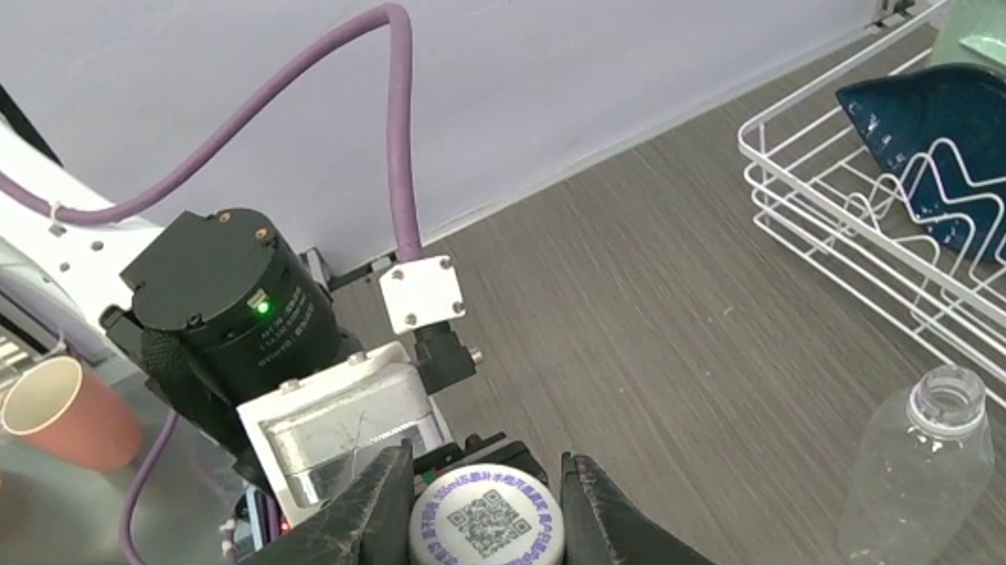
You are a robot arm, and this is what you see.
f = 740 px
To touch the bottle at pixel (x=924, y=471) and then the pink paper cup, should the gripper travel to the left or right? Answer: Left
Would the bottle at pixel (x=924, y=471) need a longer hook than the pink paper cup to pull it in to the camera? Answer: No
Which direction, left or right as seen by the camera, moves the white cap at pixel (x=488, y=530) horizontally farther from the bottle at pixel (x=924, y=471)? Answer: Left
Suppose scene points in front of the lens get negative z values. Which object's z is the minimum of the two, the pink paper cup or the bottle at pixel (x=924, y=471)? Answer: The pink paper cup
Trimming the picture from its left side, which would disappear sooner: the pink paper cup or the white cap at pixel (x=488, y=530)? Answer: The pink paper cup
